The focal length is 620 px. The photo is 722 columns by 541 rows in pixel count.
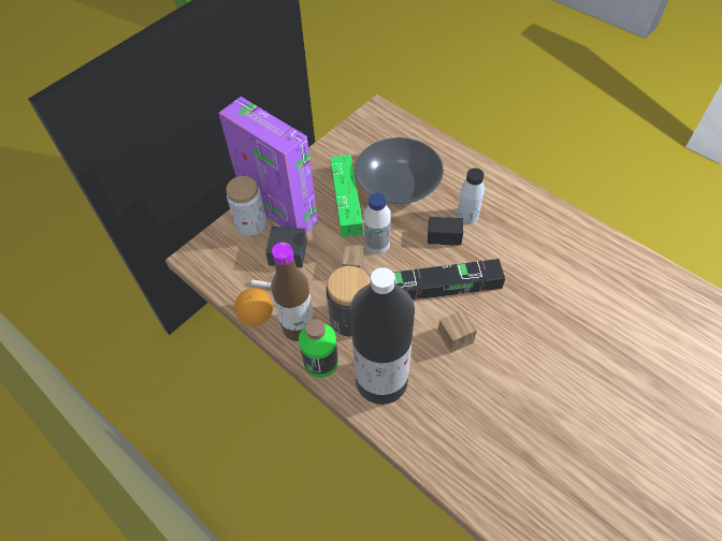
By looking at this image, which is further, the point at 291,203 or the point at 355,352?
the point at 291,203

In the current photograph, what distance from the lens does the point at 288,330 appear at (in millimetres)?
1060

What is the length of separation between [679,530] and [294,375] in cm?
61.5

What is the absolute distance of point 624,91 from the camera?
2.310 meters

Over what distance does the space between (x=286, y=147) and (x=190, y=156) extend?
0.503m

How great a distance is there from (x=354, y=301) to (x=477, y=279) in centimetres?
33.9

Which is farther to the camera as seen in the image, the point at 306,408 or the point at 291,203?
the point at 306,408

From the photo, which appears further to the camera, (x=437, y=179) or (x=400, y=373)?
(x=437, y=179)

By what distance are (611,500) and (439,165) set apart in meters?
0.671

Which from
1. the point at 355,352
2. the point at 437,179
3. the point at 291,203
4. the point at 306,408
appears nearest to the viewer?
the point at 355,352

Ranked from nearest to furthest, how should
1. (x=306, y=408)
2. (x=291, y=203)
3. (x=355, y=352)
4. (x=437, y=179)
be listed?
1. (x=355, y=352)
2. (x=291, y=203)
3. (x=437, y=179)
4. (x=306, y=408)

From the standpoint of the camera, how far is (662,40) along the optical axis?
8.093 ft

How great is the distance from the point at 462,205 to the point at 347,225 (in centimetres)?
22.0

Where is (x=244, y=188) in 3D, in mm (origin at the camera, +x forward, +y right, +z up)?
(1140, -215, 151)

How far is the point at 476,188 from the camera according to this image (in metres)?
1.145

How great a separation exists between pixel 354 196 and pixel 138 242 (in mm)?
580

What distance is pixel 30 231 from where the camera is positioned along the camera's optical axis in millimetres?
2015

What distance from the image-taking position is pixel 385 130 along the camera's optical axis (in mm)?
1377

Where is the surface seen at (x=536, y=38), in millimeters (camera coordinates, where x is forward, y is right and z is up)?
(2498, 692, 918)

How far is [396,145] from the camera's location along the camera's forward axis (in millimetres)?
1306

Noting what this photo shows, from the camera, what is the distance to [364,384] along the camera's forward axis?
979mm

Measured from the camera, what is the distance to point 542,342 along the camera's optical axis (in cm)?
107.8

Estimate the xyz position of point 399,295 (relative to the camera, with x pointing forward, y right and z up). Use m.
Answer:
(0.816, 0.049, -0.033)
